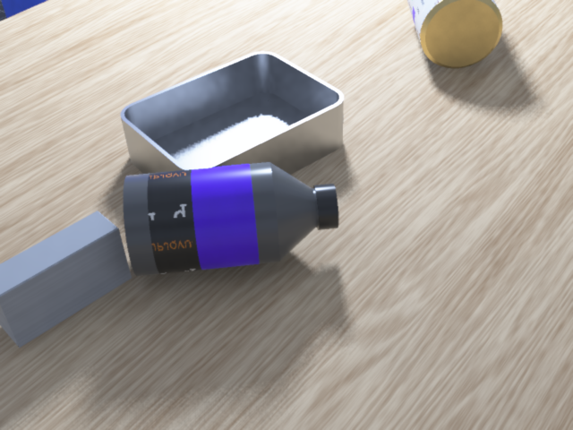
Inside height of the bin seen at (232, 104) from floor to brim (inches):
1.6 inches
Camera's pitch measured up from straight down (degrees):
49 degrees
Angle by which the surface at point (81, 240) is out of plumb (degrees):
90 degrees
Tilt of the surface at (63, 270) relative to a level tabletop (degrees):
90 degrees
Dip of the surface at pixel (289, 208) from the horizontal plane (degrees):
57 degrees
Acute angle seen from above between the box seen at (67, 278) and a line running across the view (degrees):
44 degrees
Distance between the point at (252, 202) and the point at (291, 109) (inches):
7.9 inches
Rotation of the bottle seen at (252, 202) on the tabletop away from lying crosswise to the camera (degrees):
6 degrees
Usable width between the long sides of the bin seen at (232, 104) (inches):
4.2 inches
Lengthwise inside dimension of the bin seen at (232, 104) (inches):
5.7 inches
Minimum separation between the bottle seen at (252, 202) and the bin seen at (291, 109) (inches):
0.3 inches
